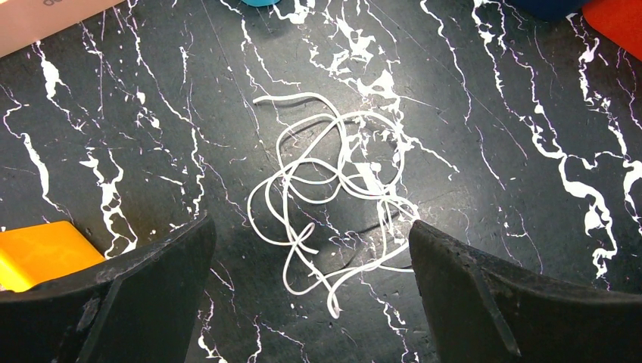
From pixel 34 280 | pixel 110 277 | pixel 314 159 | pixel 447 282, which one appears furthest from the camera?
pixel 314 159

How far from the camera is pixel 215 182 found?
0.246m

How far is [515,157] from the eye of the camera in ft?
0.826

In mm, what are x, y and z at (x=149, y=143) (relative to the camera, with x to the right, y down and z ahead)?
(-124, -31, 245)

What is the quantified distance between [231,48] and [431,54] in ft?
0.497

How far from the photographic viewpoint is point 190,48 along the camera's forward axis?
0.800 ft

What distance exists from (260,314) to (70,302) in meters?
0.203

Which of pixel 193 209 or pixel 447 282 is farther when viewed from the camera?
pixel 193 209

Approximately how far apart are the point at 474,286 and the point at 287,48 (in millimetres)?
214

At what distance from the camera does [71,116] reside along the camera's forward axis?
0.243 m

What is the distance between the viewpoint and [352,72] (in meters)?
0.247

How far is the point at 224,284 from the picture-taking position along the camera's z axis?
0.248 meters

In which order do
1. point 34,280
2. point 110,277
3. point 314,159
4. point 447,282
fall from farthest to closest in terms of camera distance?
point 314,159 > point 34,280 > point 447,282 > point 110,277

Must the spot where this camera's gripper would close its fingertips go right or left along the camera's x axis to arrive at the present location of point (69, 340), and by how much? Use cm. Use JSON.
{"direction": "left", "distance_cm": 4.5}

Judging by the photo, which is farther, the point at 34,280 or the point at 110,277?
the point at 34,280

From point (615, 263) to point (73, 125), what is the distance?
43.2 cm

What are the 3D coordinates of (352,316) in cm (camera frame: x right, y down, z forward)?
(2.9, 10.1, 25.1)

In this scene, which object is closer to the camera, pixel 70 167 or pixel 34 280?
pixel 34 280

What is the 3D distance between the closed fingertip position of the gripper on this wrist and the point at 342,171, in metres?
0.106

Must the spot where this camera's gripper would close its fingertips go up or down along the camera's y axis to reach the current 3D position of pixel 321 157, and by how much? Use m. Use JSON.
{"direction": "up", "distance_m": 0.038}

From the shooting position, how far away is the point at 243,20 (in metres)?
0.244

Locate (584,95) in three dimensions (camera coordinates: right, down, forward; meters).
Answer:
(0.210, -0.070, 0.252)

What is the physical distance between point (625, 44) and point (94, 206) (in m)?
0.421

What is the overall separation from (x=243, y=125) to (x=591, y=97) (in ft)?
0.888

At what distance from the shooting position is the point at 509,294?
0.237ft

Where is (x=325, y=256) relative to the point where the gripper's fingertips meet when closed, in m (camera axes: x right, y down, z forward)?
(0.010, 0.037, 0.100)

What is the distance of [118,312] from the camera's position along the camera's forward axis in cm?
7.6
